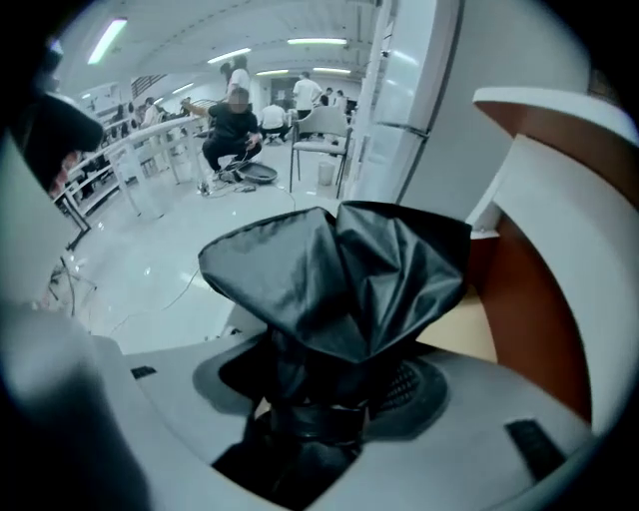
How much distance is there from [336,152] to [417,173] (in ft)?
3.847

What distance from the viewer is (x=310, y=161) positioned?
7.082 ft

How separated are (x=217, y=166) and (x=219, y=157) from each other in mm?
119

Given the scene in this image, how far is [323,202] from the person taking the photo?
1.365m

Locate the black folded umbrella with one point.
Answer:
[338, 280]

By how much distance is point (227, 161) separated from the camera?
155.2cm

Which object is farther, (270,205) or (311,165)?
(311,165)

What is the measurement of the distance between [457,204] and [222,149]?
7.428 feet

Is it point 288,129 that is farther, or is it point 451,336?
point 288,129

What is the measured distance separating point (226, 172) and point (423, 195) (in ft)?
6.511

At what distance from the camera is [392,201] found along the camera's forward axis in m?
0.341

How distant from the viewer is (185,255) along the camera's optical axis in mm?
858

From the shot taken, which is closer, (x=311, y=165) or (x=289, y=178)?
(x=289, y=178)

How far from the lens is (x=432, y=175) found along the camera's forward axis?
0.888 feet

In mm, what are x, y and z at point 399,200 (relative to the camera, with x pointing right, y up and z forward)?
(193, 140, 335)

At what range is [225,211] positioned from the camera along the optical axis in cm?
118.1

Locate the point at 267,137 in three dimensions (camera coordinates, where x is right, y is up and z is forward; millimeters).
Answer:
(-1329, 2920, 2992)

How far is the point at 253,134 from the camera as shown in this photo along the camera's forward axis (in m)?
1.575
